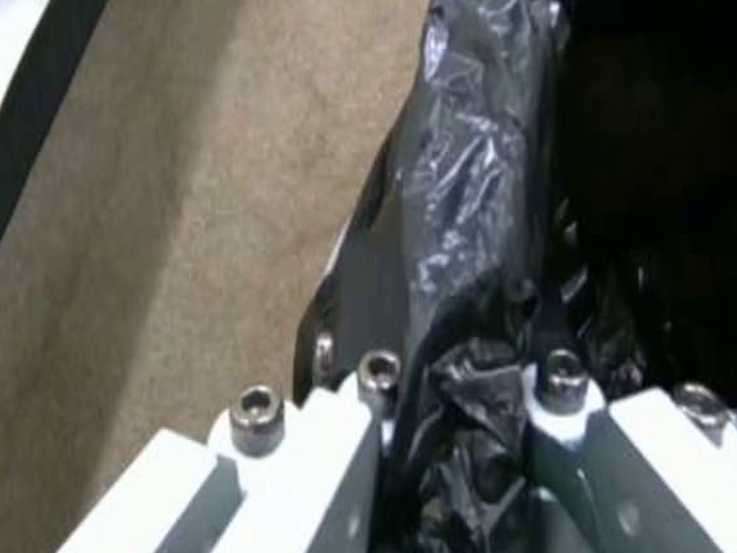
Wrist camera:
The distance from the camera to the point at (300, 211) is 0.600 metres.
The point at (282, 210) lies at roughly 0.599 metres from the camera.
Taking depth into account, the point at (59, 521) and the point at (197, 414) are 0.114 metres apart.
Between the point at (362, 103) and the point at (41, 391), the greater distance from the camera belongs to the point at (362, 103).
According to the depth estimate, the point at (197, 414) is 0.523 metres from the camera.
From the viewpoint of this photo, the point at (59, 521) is 0.485 metres away.
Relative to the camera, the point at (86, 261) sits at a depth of 0.556 metres.
